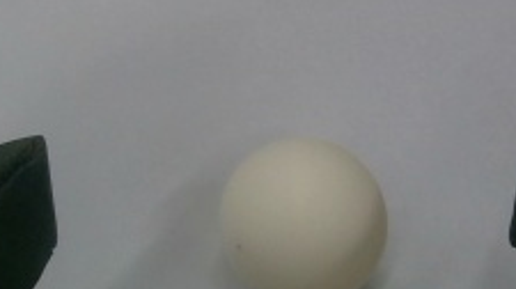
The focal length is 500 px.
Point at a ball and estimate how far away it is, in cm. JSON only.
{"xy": [303, 221], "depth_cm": 10.5}
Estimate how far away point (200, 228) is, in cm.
14.0
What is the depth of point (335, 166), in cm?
11.1
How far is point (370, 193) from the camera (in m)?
0.112
